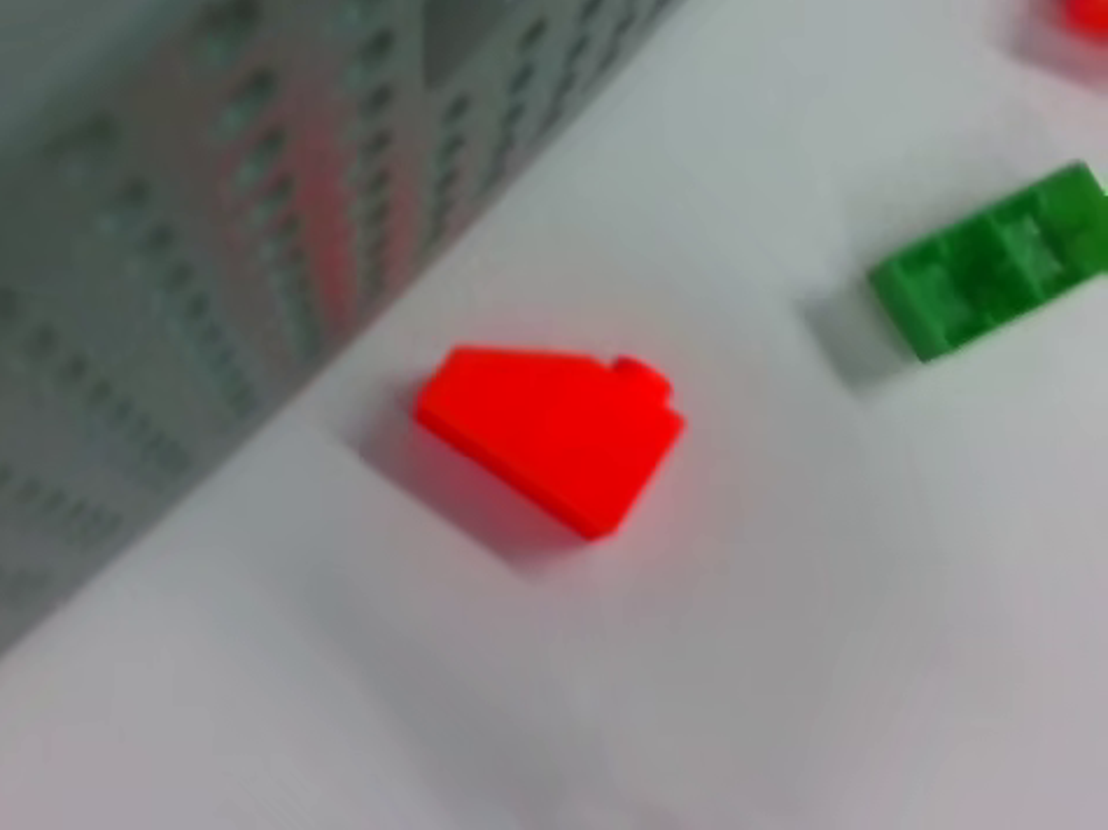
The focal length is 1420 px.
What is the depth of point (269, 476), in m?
0.20
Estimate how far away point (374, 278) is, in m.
0.17
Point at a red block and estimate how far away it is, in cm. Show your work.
Pixel: (577, 432)
Edge pixels: (465, 347), (652, 477)
Span in pixels = √((652 − 465)² + (477 − 347)²) = 228 px
True span ≈ 3.0 cm
Distance = focal length × true span ÷ span in pixels = 1420 × 3.0 ÷ 228 = 18.7 cm
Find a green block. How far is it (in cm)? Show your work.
Pixel: (1001, 264)
Edge pixels: (975, 215), (1025, 312)
Span in pixels = √((1025 − 975)² + (312 − 215)²) = 109 px
True span ≈ 1.5 cm
Distance = focal length × true span ÷ span in pixels = 1420 × 1.5 ÷ 109 = 19.5 cm
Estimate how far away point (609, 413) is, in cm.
19.0
